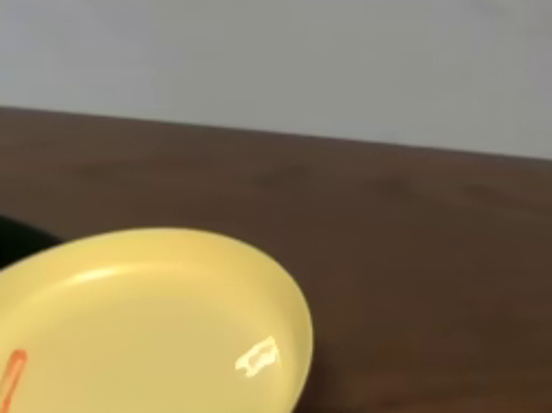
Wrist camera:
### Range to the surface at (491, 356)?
The surface at (491, 356) appears at a camera distance of 15.0 in.

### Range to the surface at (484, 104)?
The surface at (484, 104) appears at a camera distance of 23.2 in.

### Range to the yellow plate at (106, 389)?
The yellow plate at (106, 389) appears at a camera distance of 12.5 in.

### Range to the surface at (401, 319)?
The surface at (401, 319) appears at a camera distance of 15.8 in.

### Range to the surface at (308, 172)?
The surface at (308, 172) appears at a camera distance of 21.7 in.

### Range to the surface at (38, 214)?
The surface at (38, 214) appears at a camera distance of 18.4 in.

